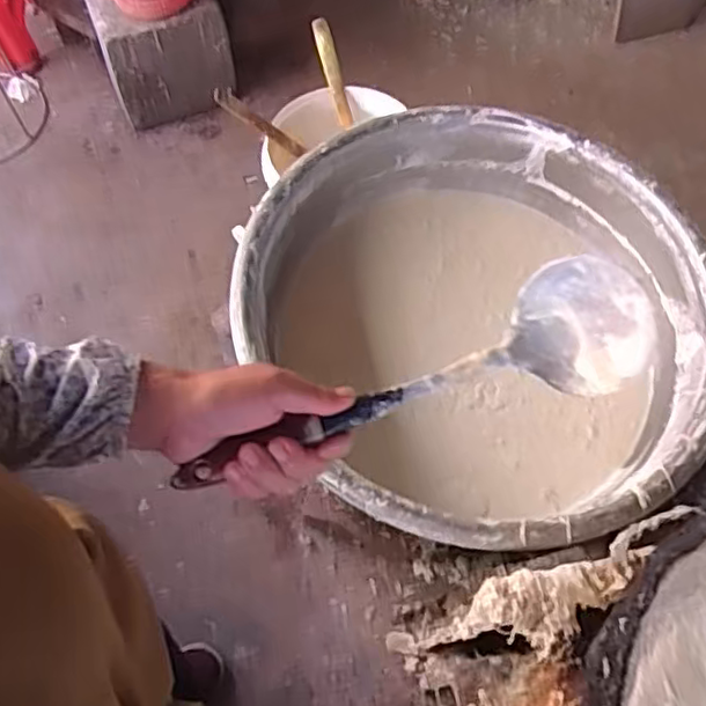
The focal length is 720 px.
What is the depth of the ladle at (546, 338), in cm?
47.9
